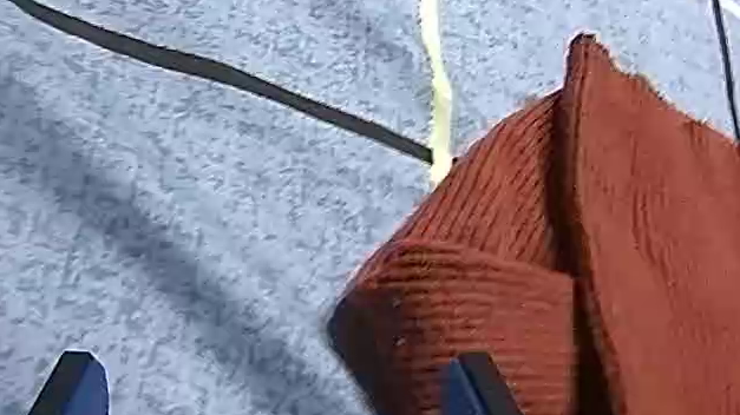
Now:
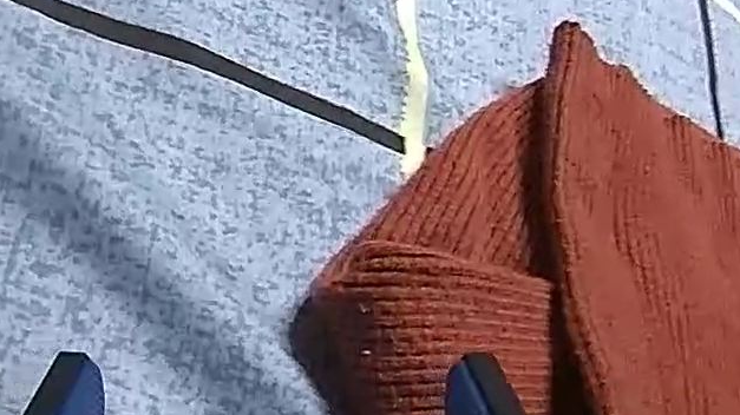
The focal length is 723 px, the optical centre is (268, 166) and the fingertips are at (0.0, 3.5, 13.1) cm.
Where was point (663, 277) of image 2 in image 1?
[683, 274]
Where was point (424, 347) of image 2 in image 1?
[453, 336]
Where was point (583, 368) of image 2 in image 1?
[604, 359]
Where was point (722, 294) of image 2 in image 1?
out of view
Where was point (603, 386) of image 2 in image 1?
[623, 376]
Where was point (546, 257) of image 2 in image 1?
[569, 255]
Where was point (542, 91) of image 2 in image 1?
[561, 101]
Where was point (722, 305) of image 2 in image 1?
out of view
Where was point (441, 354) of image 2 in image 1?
[470, 342]
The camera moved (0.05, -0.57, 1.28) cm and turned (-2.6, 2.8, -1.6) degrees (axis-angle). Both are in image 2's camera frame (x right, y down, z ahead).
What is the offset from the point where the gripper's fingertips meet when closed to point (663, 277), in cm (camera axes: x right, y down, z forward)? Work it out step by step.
Same point in image 1: (683, 274)
Lens distortion: too large to triangulate
Estimated depth: about 18.8 cm
Right of the camera: about 11.6 cm
Down from the camera: about 3.3 cm
From the fingertips = (right, down, depth) - fingertips = (11.6, 3.3, 18.8) - (0.0, 3.5, 13.1) = (11.6, -0.2, 5.7) cm
Between the fingers? no
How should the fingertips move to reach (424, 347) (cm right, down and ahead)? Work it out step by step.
Same point in image 1: (453, 336)
Lens distortion: small
Without the rotation = (453, 336) rotated by (2.6, -2.8, 1.6) degrees = (410, 305)
Shift in y = 305 - 347 = -42 px
Pixels from centre = 305 - 166 = 139 px
Depth = (focal length * move down - pixels from centre * move ahead) / shift = (723 * (-0.57) - 139 * 1.28) / (-42) = (-412.11 - 177.92) / (-42) = -590.03 / (-42) = 14.0 cm
Right of the camera = (x - centre x) * depth / focal length = (424 - 268) * 14.0 / 723 = 3.0 cm
Down from the camera = (y - centre y) * depth / focal length = (347 - 166) * 14.0 / 723 = 3.5 cm
From the fingertips = (right, down, depth) - fingertips = (3.0, 3.5, 14.0) - (0.0, 3.5, 13.1) = (3.0, 0.0, 0.9) cm
Between the fingers? maybe
